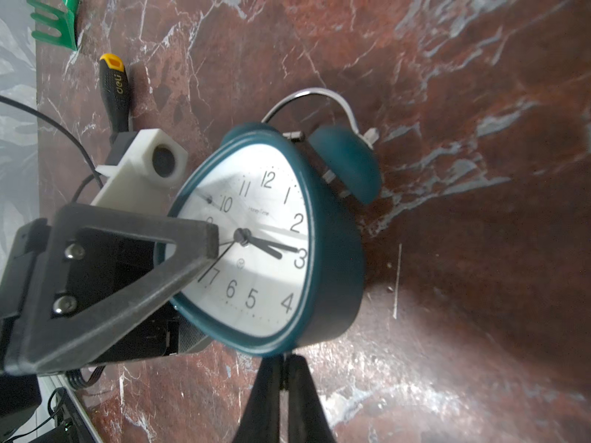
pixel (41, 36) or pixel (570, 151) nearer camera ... pixel (570, 151)
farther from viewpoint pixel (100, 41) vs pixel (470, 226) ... pixel (100, 41)
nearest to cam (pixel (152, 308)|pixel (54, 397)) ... pixel (152, 308)
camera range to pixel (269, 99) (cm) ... 16.0
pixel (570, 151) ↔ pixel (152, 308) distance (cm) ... 16.3
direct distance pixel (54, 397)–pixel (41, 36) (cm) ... 56.1
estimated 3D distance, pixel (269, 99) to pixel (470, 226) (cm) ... 12.8
